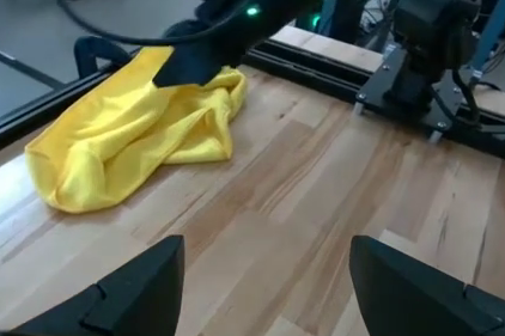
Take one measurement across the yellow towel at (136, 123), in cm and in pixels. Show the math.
Actual size ≈ 29.5 cm
Endpoints: (28, 168), (244, 79)
Apparent size = √((244 - 28)² + (168 - 79)²) = 234 px
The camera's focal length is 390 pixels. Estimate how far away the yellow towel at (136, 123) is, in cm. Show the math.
Distance = focal length · actual size / apparent size = 390 · 29.5 / 234 = 49.2 cm
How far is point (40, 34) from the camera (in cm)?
265.8
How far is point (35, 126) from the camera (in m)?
0.482
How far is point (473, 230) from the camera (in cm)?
41.2
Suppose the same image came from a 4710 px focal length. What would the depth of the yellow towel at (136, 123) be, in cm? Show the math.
Distance = focal length · actual size / apparent size = 4710 · 29.5 / 234 = 593.8 cm
